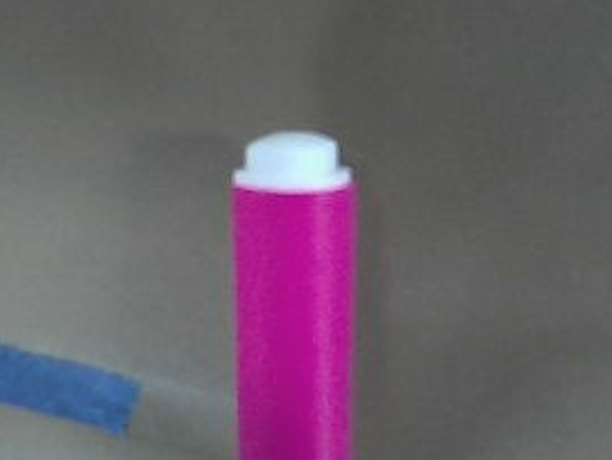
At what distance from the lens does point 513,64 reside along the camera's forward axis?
5.82 inches

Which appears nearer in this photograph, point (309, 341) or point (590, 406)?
point (309, 341)

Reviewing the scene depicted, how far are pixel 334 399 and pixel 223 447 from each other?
0.116ft

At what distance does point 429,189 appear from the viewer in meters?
0.153

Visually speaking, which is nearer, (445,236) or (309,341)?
(309,341)

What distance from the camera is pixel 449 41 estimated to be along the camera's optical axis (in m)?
0.147

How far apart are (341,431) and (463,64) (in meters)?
0.053

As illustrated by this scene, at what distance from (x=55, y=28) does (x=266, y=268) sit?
0.161 ft

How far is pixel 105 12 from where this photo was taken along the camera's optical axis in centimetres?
14.9

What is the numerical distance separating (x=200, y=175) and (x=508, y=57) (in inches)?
1.82

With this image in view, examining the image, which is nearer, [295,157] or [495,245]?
[295,157]

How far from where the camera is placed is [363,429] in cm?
16.4

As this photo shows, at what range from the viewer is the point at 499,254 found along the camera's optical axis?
15.5 centimetres

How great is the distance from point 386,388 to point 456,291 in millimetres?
19

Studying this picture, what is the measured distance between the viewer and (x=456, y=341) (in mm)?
159

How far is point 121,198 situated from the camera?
0.512 feet

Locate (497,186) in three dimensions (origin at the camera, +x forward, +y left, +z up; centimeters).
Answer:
(15.3, -2.7, 0.6)

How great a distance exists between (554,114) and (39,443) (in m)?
0.095

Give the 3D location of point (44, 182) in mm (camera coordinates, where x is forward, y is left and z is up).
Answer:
(156, 39, 7)

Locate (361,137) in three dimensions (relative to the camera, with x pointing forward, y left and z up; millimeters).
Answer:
(152, -8, 13)

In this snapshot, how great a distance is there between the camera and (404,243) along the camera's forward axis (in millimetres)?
156
